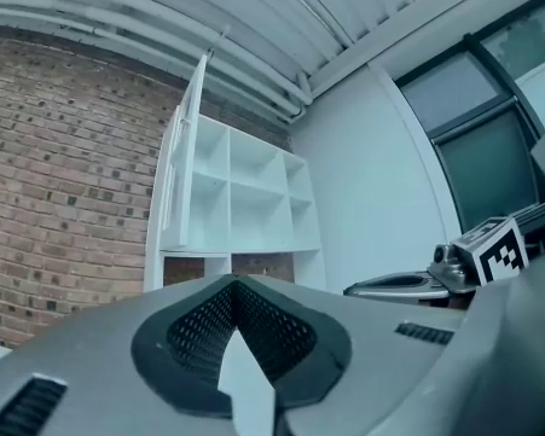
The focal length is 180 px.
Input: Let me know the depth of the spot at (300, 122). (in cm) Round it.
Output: 180 centimeters
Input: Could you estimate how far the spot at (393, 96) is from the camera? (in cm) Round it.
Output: 115 centimeters
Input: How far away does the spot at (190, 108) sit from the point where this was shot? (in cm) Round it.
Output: 42 centimeters
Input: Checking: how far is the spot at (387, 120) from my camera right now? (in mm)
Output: 1211 millimeters
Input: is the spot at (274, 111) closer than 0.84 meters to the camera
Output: Nope
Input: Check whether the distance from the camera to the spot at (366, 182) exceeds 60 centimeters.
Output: Yep
